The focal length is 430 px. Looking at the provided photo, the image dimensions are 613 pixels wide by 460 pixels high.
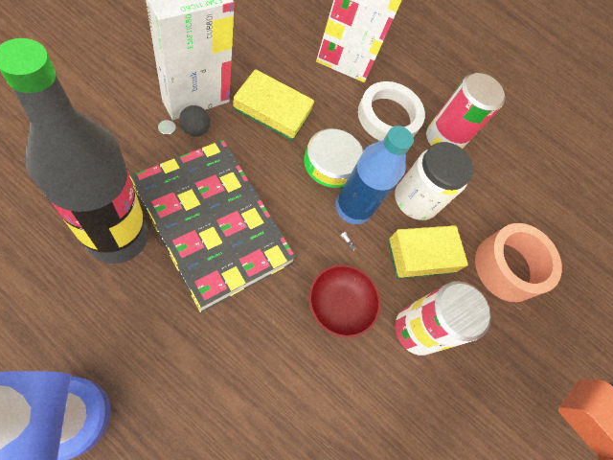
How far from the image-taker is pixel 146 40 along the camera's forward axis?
0.675m

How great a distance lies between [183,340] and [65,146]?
26.8cm

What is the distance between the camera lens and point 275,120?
24.83 inches

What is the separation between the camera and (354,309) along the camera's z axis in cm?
56.5

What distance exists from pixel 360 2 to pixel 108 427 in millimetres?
623

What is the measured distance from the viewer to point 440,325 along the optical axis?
1.505 ft

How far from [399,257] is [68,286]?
41.5cm

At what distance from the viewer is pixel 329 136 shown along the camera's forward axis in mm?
628

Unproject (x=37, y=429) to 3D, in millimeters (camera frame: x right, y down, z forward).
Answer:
(-200, 149, 322)

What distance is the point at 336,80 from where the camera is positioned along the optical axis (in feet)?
2.362

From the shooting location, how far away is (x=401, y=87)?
2.326 feet

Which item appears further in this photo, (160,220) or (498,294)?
(498,294)

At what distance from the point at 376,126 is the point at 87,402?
52.3 cm

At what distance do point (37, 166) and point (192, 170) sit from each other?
0.770 ft

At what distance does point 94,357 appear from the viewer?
48.7 centimetres

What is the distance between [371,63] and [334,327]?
42.1 centimetres

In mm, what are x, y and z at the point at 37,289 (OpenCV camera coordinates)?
(-312, 70, 504)

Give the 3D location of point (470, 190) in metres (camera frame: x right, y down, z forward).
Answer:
(0.262, -0.063, 0.684)

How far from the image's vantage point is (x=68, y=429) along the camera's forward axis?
390 millimetres
